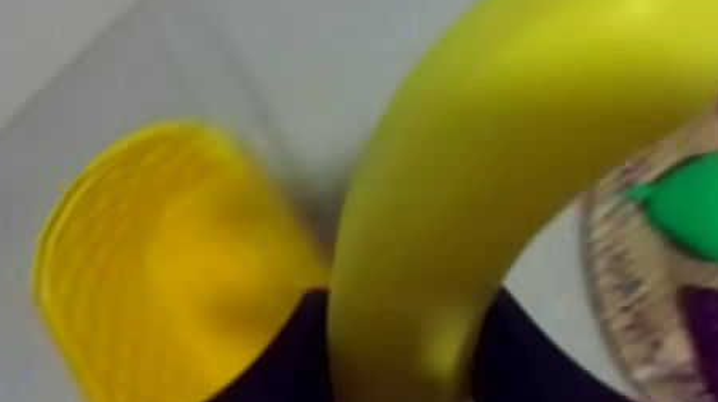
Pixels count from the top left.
[INFO] sensor-to-yellow basket at (x=157, y=300) distance: 456 millimetres
[INFO] depth reading for the spot at pixel (x=270, y=45): 458 millimetres
[INFO] depth to the spot at pixel (x=107, y=356): 401 millimetres
[INFO] more distant: the spot at pixel (x=303, y=256) or the spot at pixel (x=262, y=110): The spot at pixel (x=262, y=110)
[INFO] depth gap the spot at pixel (x=69, y=141) vs the spot at pixel (x=677, y=334): 151 millimetres
[INFO] the spot at pixel (x=225, y=184) depth value: 446 millimetres
